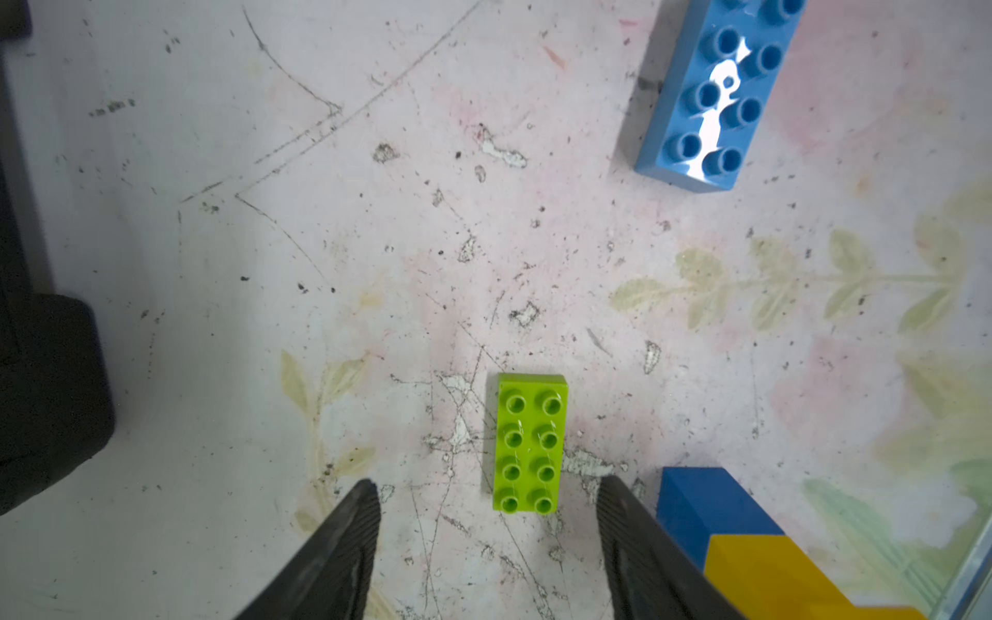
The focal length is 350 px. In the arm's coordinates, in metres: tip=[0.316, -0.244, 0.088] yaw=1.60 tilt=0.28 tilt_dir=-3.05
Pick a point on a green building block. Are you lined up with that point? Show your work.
Green building block: at (532, 394)
Going straight down, the gripper lands at: (492, 384)
Gap right in the picture: about 0.018 m
Gap up in the picture: about -0.001 m
Picture right, in the arm's axes = (cos(yaw), sin(yaw)) = (cos(1.60), sin(1.60)) = (-0.029, 1.000)
Picture up, in the arm's axes = (-sin(yaw), cos(yaw)) = (-1.000, -0.029)
Move = gap right * picture right + gap up * picture up = 0.018 * (-0.029, 1.000) + (-0.001) * (-1.000, -0.029) = (0.000, 0.018) m
New position = tip + move = (0.316, -0.244) + (0.000, 0.018) = (0.316, -0.226) m
Length of the move = sqrt(0.000^2 + 0.018^2) = 0.018 m
Lined up (within 0.02 m)? 0.018 < 0.02, so yes
